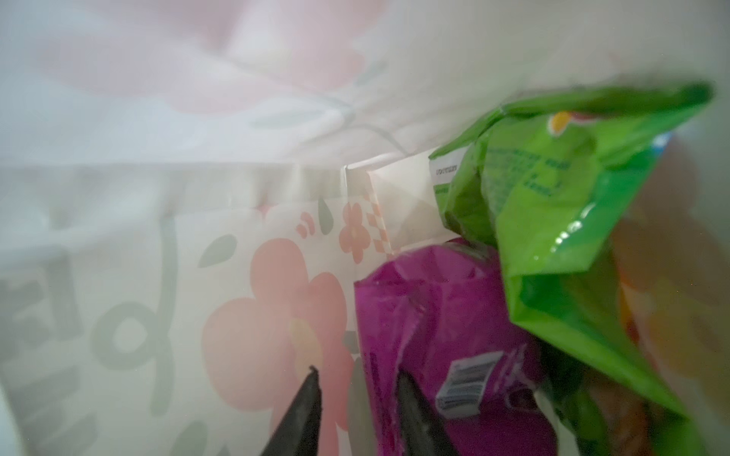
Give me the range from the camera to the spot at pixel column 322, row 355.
The spot at pixel column 322, row 355 sits about 6.6 in away.
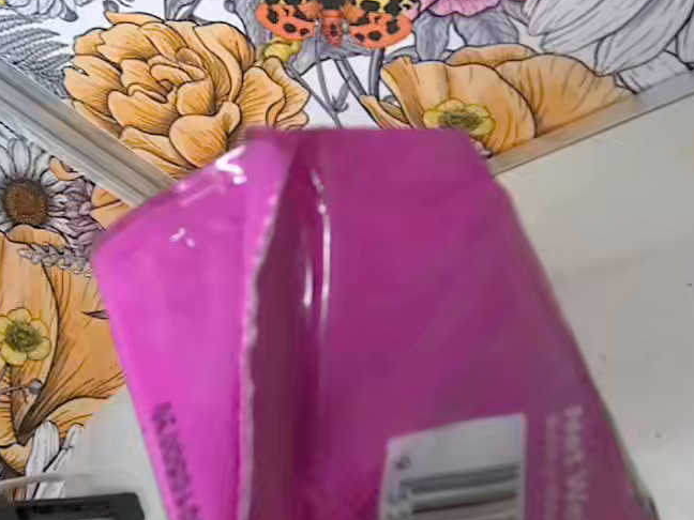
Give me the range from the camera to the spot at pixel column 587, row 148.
The spot at pixel column 587, row 148 sits about 25.3 in away.
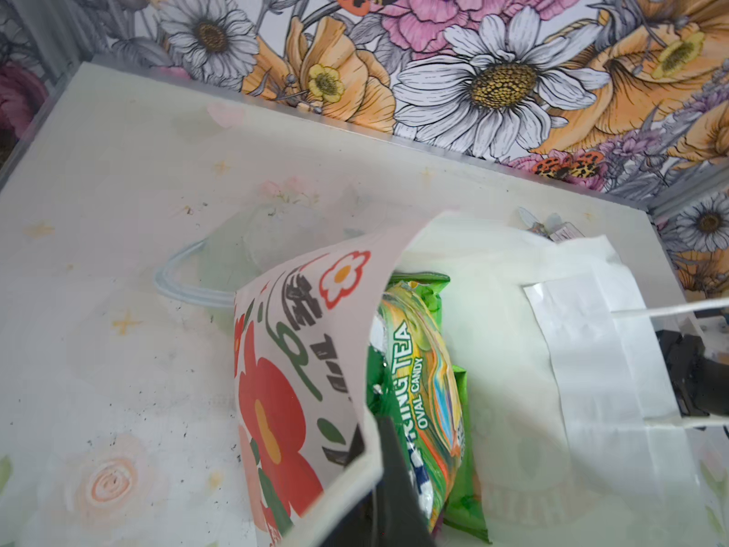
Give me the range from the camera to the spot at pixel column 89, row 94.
The spot at pixel column 89, row 94 sits about 16.5 in away.
